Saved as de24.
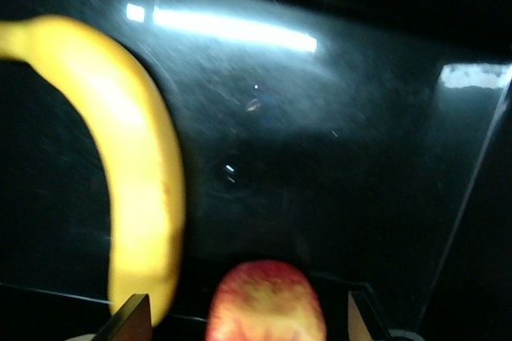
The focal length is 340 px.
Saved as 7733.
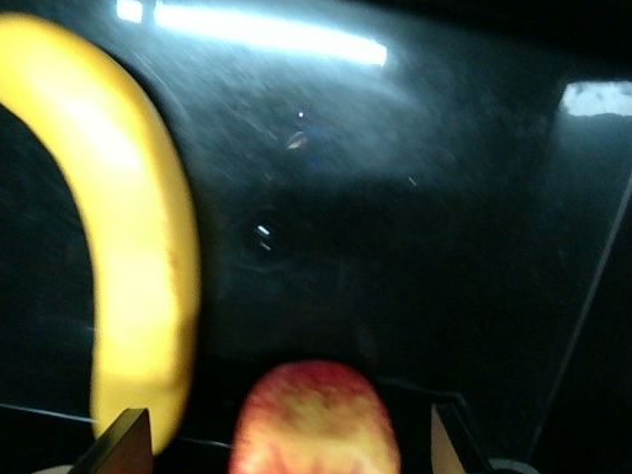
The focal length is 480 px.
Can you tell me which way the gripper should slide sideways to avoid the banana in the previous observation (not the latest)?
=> right
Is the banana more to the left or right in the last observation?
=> left
